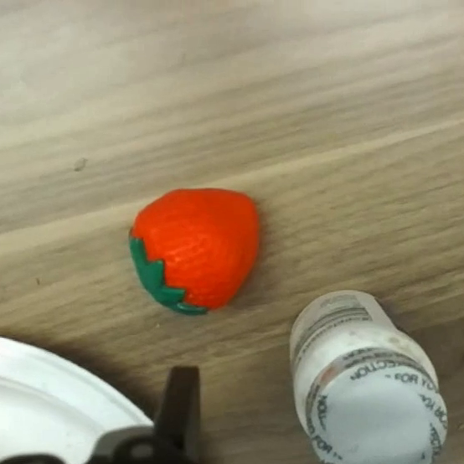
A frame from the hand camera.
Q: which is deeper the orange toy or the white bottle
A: orange toy
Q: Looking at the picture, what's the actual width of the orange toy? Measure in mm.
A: 46
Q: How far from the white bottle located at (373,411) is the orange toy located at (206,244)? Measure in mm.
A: 80
